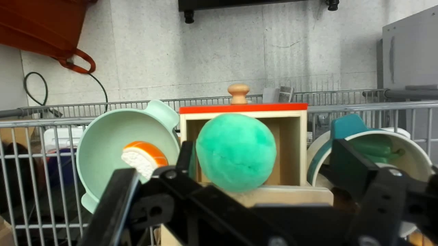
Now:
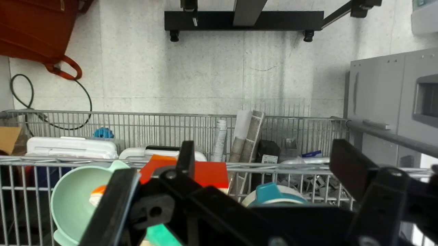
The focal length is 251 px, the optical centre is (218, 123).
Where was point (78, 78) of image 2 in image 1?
[91, 72]
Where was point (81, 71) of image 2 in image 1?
[95, 64]
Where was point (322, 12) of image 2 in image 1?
out of view
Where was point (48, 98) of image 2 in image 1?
[62, 94]
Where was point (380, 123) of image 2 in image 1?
[429, 85]
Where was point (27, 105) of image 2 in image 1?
[42, 103]
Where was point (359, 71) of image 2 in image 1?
[395, 34]
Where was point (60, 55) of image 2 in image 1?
[72, 48]
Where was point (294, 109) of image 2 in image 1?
[323, 86]
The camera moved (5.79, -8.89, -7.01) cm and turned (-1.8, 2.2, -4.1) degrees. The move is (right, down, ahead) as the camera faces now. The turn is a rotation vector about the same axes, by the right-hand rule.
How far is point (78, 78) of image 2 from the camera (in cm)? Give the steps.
Same point in image 1: (91, 72)
Lens distortion: small
With the camera's turn undone = (91, 72) rotated by (1.8, -2.2, 4.1) degrees = (82, 53)
Parallax in y = 53 - 78 = -25 px
Pixels from centre = 53 - 123 = -70 px
Depth = (focal length * move down - pixels from centre * move ahead) / parallax = (251 * (-8.89) - (-70) * (-7.01)) / (-25) = (-2231.39 - 490.7) / (-25) = -2722.09 / (-25) = 108.9 cm
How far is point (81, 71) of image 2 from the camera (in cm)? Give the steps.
Same point in image 1: (95, 64)
Lens distortion: small
With the camera's turn undone = (95, 64) rotated by (1.8, -2.2, 4.1) degrees = (87, 45)
Parallax in y = 45 - 71 = -26 px
Pixels from centre = 45 - 123 = -78 px
Depth = (focal length * move down - pixels from centre * move ahead) / parallax = (251 * (-8.89) - (-78) * (-7.01)) / (-26) = (-2231.39 - 546.78) / (-26) = -2778.17 / (-26) = 106.9 cm
